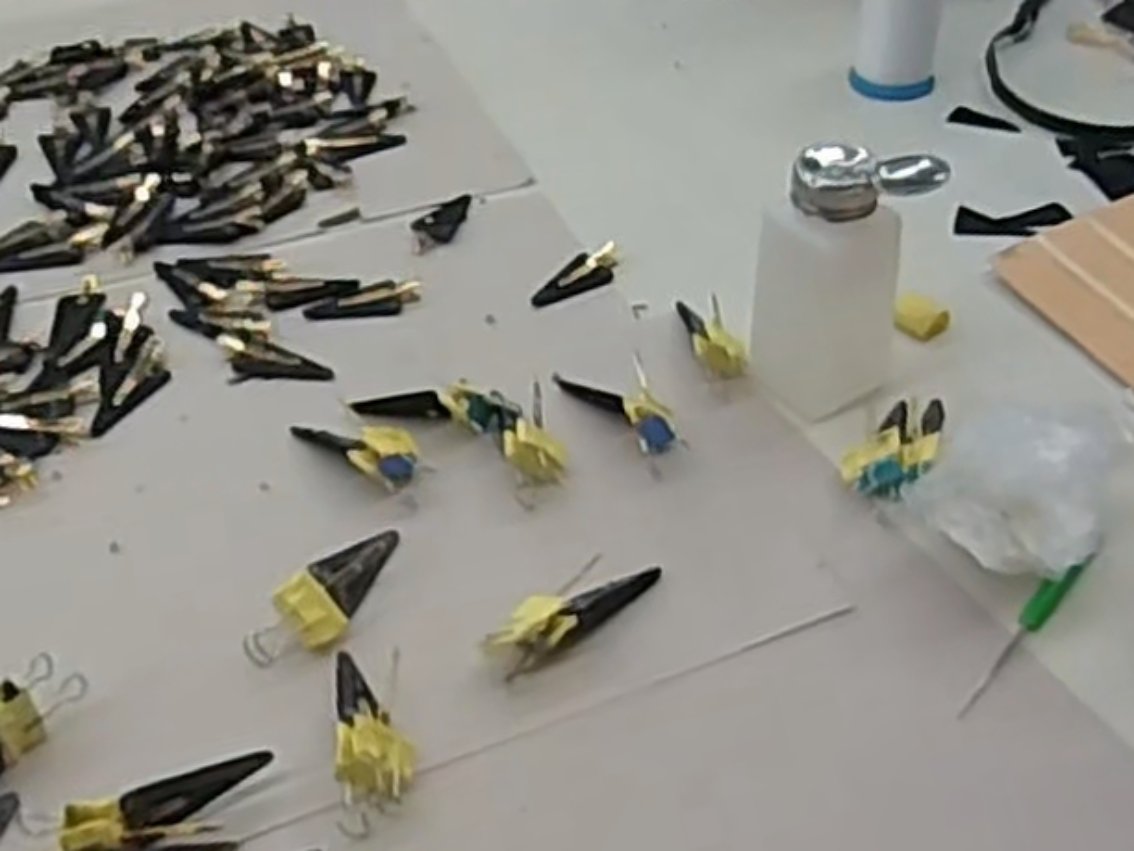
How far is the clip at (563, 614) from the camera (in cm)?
52.2
